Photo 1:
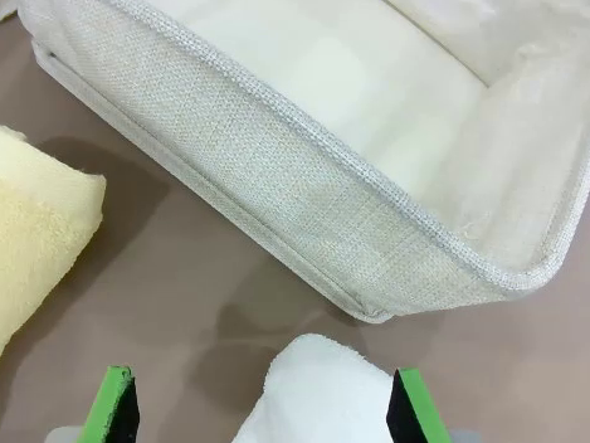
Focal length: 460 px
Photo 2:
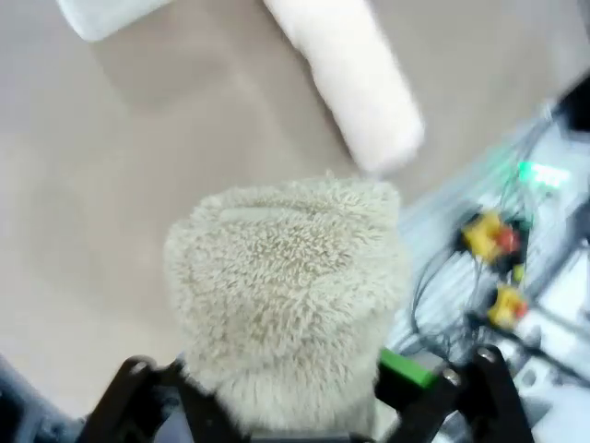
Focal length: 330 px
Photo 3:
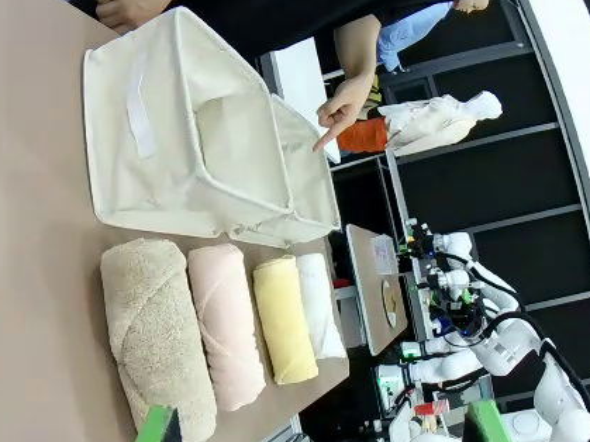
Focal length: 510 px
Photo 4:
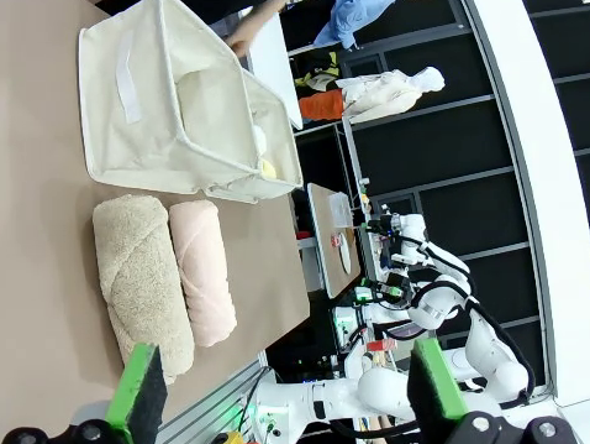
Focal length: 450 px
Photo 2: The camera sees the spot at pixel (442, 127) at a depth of 36 centimeters.
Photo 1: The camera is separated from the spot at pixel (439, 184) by 27 centimeters.
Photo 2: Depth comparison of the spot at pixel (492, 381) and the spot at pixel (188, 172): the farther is the spot at pixel (188, 172).
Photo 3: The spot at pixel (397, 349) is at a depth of 243 centimeters.
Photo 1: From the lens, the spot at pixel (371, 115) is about 28 centimeters away.
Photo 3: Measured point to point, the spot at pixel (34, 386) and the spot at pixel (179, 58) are 34 centimeters apart.
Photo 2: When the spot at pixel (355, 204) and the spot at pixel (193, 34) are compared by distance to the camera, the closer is the spot at pixel (355, 204).
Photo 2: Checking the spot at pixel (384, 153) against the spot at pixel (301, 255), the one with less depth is the spot at pixel (301, 255).
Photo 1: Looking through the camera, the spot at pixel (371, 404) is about 18 centimeters away.
